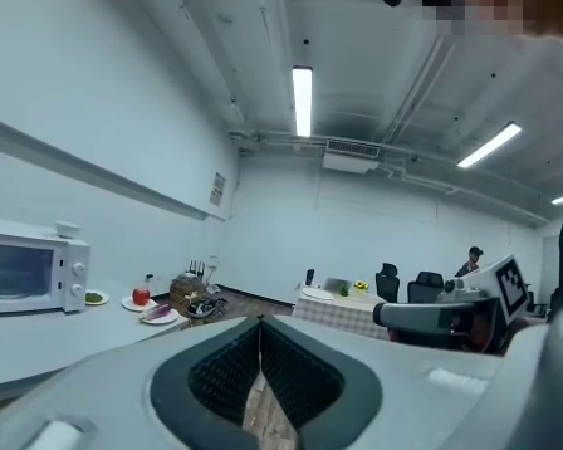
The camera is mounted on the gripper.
Prompt: the depth at pixel x=158, y=241? (in meters) Roughly is fine. Digits only.
Response: 2.2

Prompt: From where this photo was taken, how far away is pixel x=143, y=284? (in meters) Roughly is fine. Digits only.
Response: 2.0

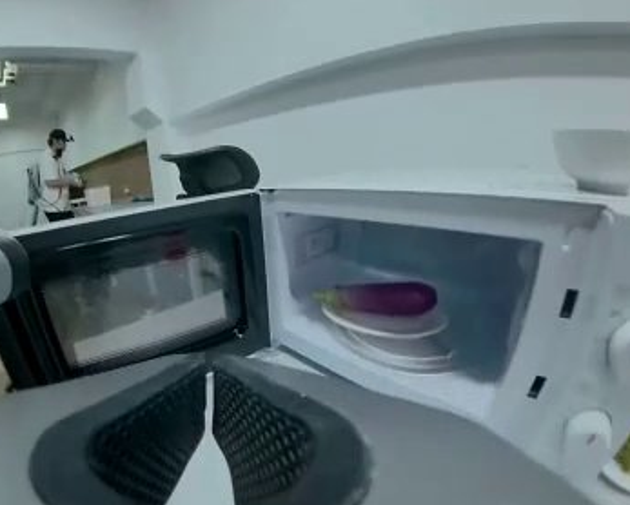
Prompt: the depth at pixel x=311, y=206? (in meters) Roughly is fine. Digits only.
Response: 0.3

Prompt: From where this photo was taken, how far away is the eggplant at x=387, y=298? (in meters) Roughly is fine. Digits only.
Response: 0.4

